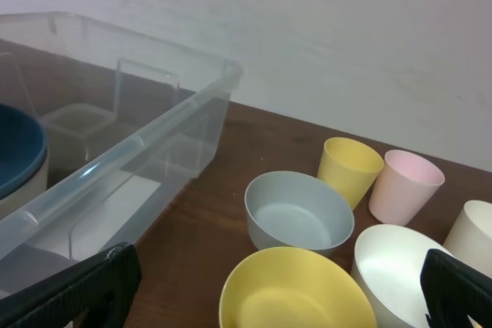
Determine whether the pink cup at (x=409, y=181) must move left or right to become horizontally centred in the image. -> left
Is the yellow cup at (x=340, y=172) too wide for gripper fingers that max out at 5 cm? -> yes
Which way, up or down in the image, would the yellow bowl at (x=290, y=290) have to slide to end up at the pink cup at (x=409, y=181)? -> up
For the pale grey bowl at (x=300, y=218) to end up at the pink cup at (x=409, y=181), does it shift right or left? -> right
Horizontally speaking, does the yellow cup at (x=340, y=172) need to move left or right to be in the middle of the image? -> left
